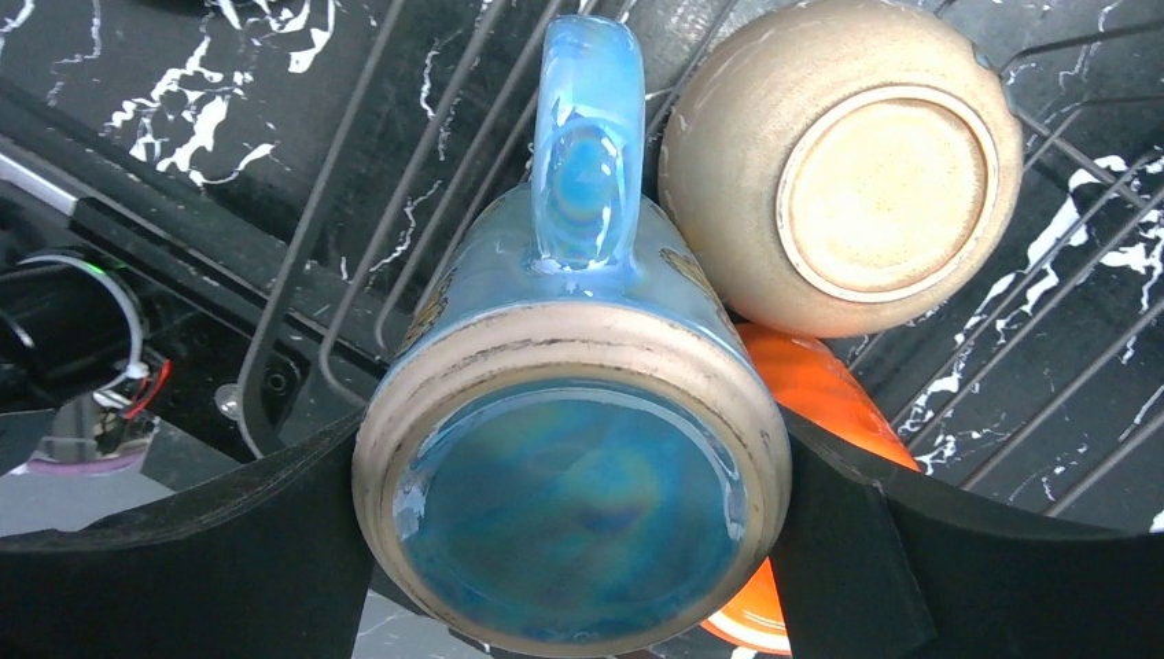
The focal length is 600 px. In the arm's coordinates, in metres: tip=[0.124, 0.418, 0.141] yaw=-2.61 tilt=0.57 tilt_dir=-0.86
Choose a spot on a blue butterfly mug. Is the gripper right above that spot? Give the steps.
Blue butterfly mug: at (571, 470)
Spot straight below the gripper: (575, 411)
Error right in the image ~ 0.005 m
Error up in the image ~ 0.013 m, after correcting for the viewing angle (in raw pixels, the point is below the landing spot)
Image right, in the arm's axes = (cos(yaw), sin(yaw)) = (cos(-2.61), sin(-2.61)) = (-0.862, -0.507)
Image up, in the arm's axes = (-sin(yaw), cos(yaw)) = (0.507, -0.862)
Move = error right * image right + error up * image up = 0.005 * (-0.862, -0.507) + 0.013 * (0.507, -0.862) = (0.002, -0.014) m
New position = tip + move = (0.124, 0.418) + (0.002, -0.014) = (0.126, 0.404) m
Distance to move = sqrt(0.002**2 + (-0.014)**2) = 0.014 m
Lined up (within 0.02 m)? 0.014 < 0.02, so yes
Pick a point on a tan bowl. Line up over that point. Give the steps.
Tan bowl: at (842, 157)
Spot straight below the gripper: (575, 411)
Error right in the image ~ 0.067 m
Error up in the image ~ 0.060 m
Image right, in the arm's axes = (cos(yaw), sin(yaw)) = (cos(-2.61), sin(-2.61)) = (-0.862, -0.507)
Image up, in the arm's axes = (-sin(yaw), cos(yaw)) = (0.507, -0.862)
Move = error right * image right + error up * image up = 0.067 * (-0.862, -0.507) + 0.060 * (0.507, -0.862) = (-0.027, -0.086) m
New position = tip + move = (0.124, 0.418) + (-0.027, -0.086) = (0.097, 0.332) m
Distance to move = sqrt((-0.027)**2 + (-0.086)**2) = 0.090 m
Lined up already (within 0.02 m)? 0.090 >= 0.02, so no
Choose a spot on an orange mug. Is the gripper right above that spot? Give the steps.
Orange mug: at (806, 376)
Spot straight below the gripper: (575, 411)
Error right in the image ~ 0.068 m
Error up in the image ~ -0.006 m, after correcting for the viewing angle (in raw pixels, the point is above the landing spot)
Image right, in the arm's axes = (cos(yaw), sin(yaw)) = (cos(-2.61), sin(-2.61)) = (-0.862, -0.507)
Image up, in the arm's axes = (-sin(yaw), cos(yaw)) = (0.507, -0.862)
Move = error right * image right + error up * image up = 0.068 * (-0.862, -0.507) + (-0.006) * (0.507, -0.862) = (-0.062, -0.029) m
New position = tip + move = (0.124, 0.418) + (-0.062, -0.029) = (0.062, 0.389) m
Distance to move = sqrt((-0.062)**2 + (-0.029)**2) = 0.068 m
Lined up (within 0.02 m)? 0.068 >= 0.02, so no
